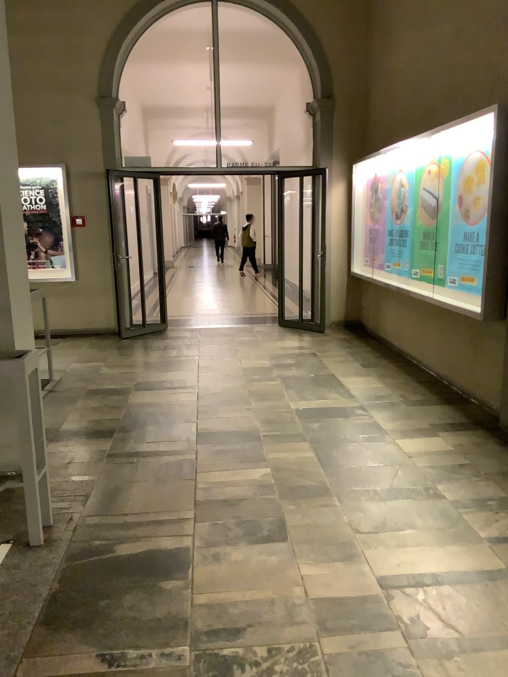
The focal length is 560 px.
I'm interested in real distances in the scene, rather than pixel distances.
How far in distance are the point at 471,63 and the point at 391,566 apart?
3715 mm

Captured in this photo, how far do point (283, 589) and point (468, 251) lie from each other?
3.18 metres

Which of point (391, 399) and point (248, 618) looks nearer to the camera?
point (248, 618)

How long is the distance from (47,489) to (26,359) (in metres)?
0.87

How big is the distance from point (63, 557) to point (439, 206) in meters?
3.95

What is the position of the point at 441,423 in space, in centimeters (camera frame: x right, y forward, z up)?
(138, 408, -67)

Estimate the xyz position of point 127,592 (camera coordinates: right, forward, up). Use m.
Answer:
(-0.51, 2.25, -1.05)

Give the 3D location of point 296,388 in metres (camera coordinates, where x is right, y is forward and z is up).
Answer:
(0.38, 4.95, -0.51)

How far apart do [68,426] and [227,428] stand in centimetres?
117

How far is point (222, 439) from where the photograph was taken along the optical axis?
12.6 feet

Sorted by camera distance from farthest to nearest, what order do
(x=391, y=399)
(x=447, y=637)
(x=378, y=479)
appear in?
(x=391, y=399) > (x=378, y=479) > (x=447, y=637)

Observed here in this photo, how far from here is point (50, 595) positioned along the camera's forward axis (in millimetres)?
2244

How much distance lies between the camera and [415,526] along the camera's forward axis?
2.70 metres

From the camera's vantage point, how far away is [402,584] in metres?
2.28

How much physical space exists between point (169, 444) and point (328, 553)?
5.17ft

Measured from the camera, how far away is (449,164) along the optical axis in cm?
455

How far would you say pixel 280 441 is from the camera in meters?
3.79

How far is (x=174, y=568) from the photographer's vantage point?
2.41 metres

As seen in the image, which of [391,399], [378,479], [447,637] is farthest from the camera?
[391,399]

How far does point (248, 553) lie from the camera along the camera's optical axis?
8.23ft

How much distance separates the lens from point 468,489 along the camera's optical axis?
10.0 feet

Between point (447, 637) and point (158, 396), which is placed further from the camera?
point (158, 396)

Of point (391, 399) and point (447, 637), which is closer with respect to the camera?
point (447, 637)
